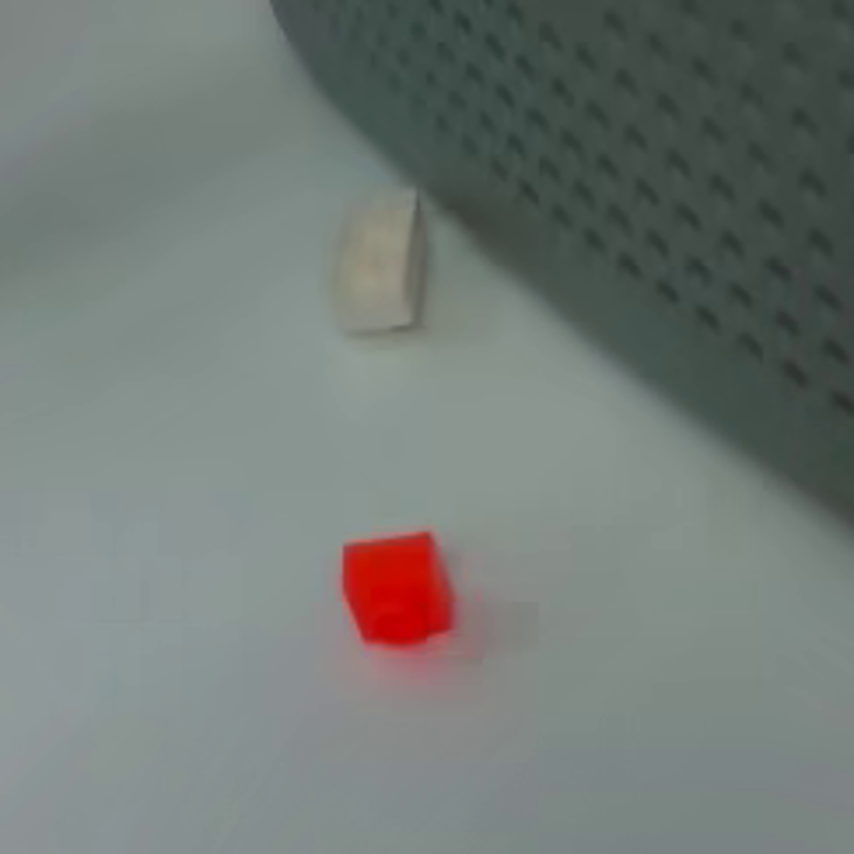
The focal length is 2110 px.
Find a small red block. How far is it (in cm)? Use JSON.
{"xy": [397, 575], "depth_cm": 35.5}
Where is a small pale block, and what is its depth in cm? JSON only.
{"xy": [379, 257], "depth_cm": 42.3}
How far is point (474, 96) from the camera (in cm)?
37.6
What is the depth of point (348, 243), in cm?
42.9
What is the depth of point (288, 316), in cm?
43.3
